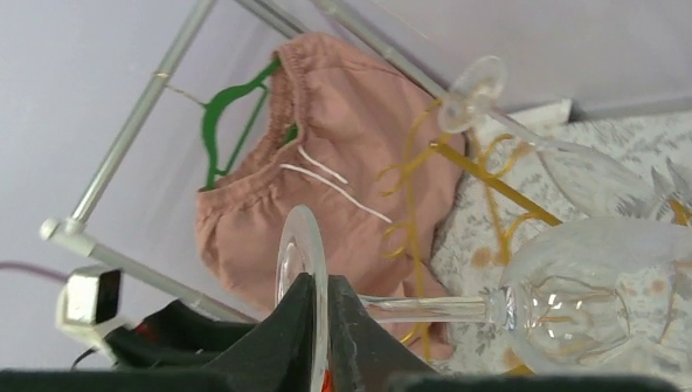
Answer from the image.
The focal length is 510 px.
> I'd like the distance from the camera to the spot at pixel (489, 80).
around 16.0 in
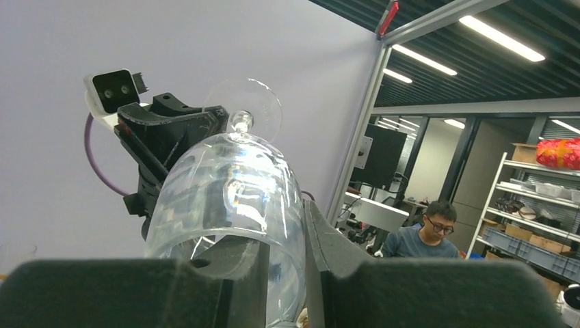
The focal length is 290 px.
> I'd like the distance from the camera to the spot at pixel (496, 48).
around 117.1 in
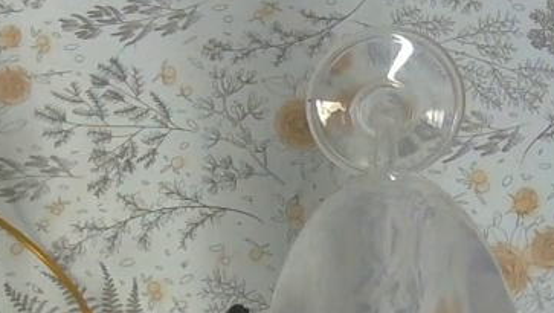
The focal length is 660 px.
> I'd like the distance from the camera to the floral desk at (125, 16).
around 20.4 in
